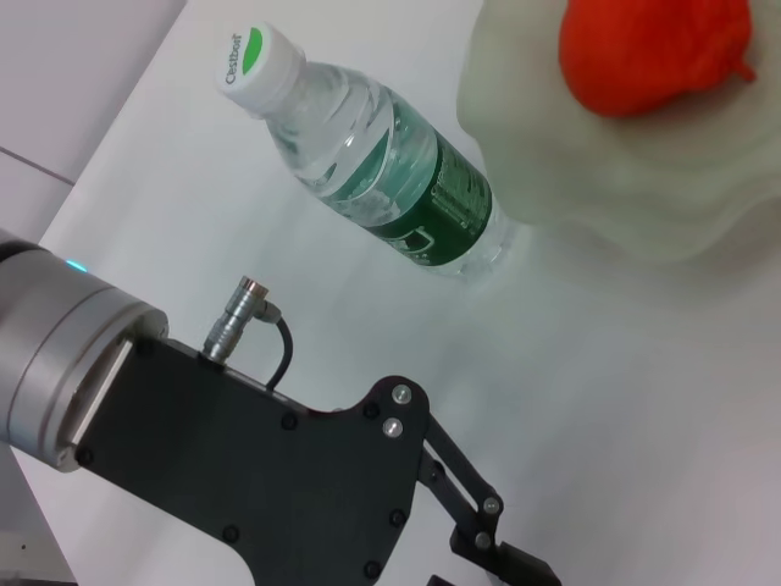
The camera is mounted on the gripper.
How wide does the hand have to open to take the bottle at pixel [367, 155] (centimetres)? Approx. 5.7 centimetres.
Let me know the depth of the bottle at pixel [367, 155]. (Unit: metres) Approx. 0.315 metres.
